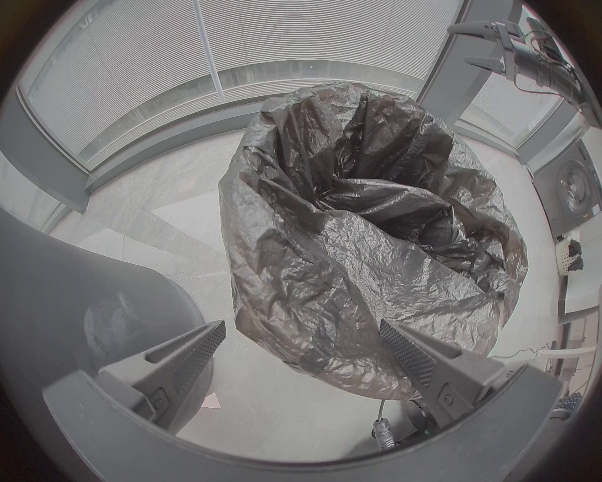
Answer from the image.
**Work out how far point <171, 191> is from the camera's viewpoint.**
0.321 meters.

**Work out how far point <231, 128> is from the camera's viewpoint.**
0.382 meters.

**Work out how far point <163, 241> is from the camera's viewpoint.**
0.287 meters.

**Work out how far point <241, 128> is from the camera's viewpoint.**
0.389 meters.

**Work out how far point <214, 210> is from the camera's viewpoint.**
0.311 meters.

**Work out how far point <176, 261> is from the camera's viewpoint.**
0.278 meters.

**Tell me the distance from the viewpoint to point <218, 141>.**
0.364 meters.

